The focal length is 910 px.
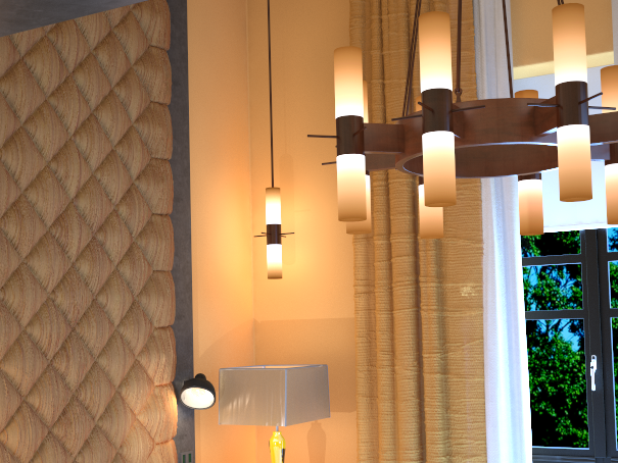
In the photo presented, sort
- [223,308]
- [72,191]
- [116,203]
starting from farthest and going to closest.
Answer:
[223,308], [116,203], [72,191]

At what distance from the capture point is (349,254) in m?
5.27

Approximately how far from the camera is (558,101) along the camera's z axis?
2490mm

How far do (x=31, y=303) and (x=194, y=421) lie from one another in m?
1.36

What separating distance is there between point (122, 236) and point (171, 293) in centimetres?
46

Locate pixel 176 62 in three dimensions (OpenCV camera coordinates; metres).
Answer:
(-0.72, -0.91, 4.97)

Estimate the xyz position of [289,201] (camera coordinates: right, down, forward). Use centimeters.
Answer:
(-12, -18, 550)

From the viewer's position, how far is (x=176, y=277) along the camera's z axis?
4813 millimetres

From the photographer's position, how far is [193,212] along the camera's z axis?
5091mm

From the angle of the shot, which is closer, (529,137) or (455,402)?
(529,137)

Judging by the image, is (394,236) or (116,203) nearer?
(116,203)

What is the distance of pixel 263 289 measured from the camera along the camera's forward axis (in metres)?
5.54

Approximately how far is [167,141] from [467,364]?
6.43 feet

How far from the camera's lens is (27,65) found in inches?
157

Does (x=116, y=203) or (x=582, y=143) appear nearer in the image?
(x=582, y=143)

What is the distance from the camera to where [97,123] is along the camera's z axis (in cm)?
432

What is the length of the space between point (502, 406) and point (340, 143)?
2.35 meters

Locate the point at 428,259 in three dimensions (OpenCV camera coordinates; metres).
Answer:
(0.64, 0.15, 4.82)

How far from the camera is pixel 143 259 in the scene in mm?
4525

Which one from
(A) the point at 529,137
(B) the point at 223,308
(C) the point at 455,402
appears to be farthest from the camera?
(B) the point at 223,308

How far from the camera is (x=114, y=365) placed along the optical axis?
427 cm

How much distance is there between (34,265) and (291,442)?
2.12 m

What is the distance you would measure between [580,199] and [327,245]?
9.60ft
